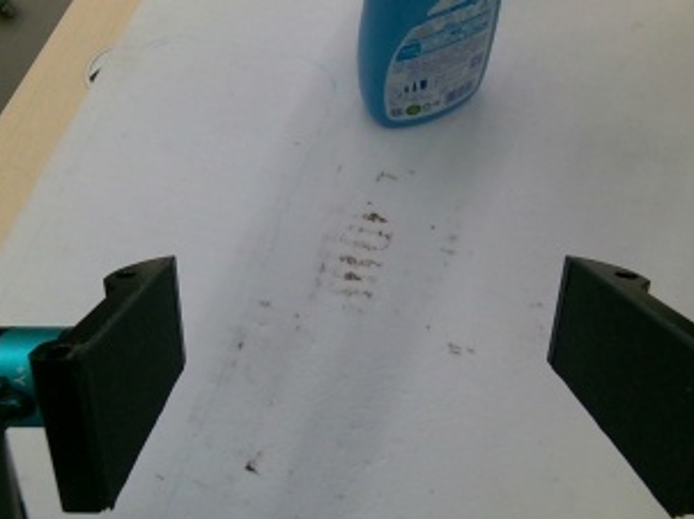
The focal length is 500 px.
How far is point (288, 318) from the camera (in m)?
0.331
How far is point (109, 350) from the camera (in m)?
0.074
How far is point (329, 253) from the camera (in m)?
0.342
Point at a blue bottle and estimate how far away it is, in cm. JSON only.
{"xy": [423, 37], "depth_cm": 29.7}
